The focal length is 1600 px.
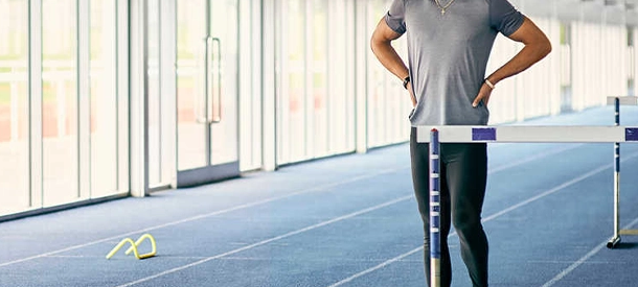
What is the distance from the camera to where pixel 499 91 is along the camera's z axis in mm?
34110

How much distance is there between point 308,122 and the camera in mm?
22747

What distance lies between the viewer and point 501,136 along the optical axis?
6.67 metres

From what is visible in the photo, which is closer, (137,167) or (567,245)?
(567,245)

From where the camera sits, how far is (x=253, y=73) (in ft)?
67.1

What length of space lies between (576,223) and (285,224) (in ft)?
8.00

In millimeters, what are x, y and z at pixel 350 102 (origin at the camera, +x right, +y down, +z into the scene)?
(476, -610, 23929)

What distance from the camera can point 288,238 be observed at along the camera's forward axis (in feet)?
40.7

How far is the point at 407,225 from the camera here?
13383mm

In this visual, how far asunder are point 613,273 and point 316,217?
14.1 feet

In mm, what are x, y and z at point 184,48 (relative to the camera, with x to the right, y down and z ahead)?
(-1520, -1077, 18043)

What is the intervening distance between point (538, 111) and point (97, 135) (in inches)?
925

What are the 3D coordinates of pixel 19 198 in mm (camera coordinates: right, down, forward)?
(-2751, 509, 14585)

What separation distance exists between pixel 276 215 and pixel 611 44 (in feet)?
119

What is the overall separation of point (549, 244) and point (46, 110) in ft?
17.0

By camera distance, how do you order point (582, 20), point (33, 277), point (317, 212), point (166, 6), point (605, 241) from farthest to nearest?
point (582, 20) → point (166, 6) → point (317, 212) → point (605, 241) → point (33, 277)

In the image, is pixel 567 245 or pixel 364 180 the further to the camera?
pixel 364 180

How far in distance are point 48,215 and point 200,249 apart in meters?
3.18

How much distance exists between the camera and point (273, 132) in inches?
810

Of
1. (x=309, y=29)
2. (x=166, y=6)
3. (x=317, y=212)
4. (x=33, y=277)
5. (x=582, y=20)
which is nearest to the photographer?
(x=33, y=277)

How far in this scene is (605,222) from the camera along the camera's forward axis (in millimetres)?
13522

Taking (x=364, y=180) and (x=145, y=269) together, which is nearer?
(x=145, y=269)

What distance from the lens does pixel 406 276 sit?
33.5 ft
